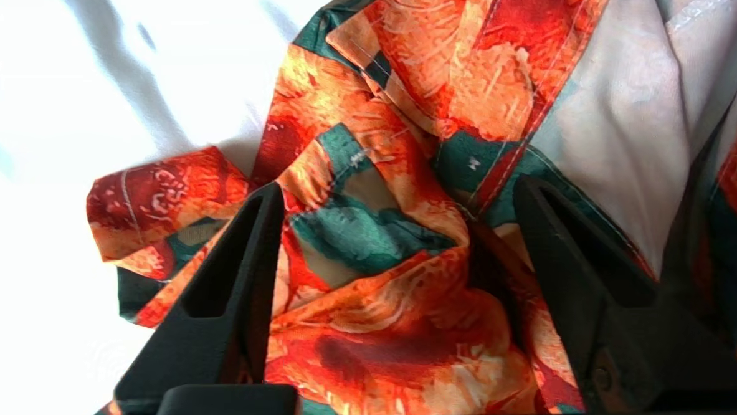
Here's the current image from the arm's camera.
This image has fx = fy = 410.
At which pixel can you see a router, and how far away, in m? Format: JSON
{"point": null, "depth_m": null}
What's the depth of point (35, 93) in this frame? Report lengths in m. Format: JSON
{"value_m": 0.165}
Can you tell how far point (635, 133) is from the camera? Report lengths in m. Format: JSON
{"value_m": 0.137}
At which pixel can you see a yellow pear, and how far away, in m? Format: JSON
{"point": null, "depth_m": null}
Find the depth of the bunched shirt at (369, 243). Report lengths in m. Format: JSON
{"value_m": 0.128}
